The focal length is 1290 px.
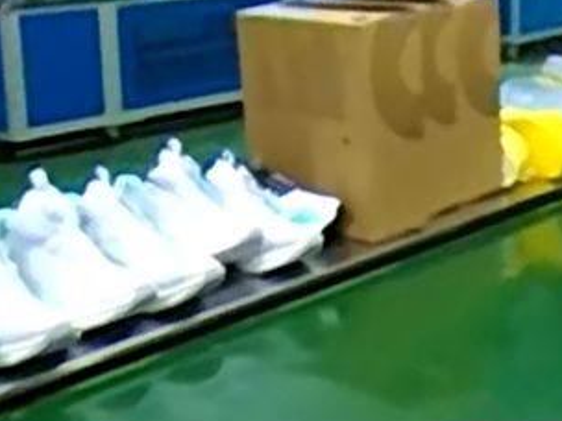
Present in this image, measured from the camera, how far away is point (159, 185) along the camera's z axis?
1.51 meters

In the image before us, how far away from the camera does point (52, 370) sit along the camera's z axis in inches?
51.26

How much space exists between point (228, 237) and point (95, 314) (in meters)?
0.25

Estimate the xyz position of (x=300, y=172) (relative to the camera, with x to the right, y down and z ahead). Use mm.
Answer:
(25, -49, 1675)

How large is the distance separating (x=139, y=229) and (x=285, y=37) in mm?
319

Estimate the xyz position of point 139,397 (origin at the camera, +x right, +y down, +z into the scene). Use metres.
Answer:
(-0.143, 0.191, 1.324)

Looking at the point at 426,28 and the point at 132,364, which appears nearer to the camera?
the point at 132,364

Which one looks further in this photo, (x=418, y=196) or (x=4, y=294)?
(x=418, y=196)

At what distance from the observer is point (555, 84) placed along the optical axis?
2.12 meters

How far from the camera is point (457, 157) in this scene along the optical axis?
176.0 cm

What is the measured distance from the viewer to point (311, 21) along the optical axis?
1574 millimetres

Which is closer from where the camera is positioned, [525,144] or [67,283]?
[67,283]

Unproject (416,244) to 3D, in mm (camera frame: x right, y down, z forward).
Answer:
(180, 45, 1700)

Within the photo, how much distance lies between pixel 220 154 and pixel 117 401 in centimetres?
39.0

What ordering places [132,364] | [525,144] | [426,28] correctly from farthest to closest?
[525,144]
[426,28]
[132,364]

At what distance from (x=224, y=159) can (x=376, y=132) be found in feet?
0.62

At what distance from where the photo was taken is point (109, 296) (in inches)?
55.15

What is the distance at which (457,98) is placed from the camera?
1740 mm

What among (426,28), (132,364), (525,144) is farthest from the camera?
(525,144)

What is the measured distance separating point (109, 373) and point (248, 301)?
0.23 metres

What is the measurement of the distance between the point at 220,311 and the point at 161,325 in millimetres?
90

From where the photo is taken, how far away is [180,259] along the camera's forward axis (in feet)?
4.84

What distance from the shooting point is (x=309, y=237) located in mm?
1544
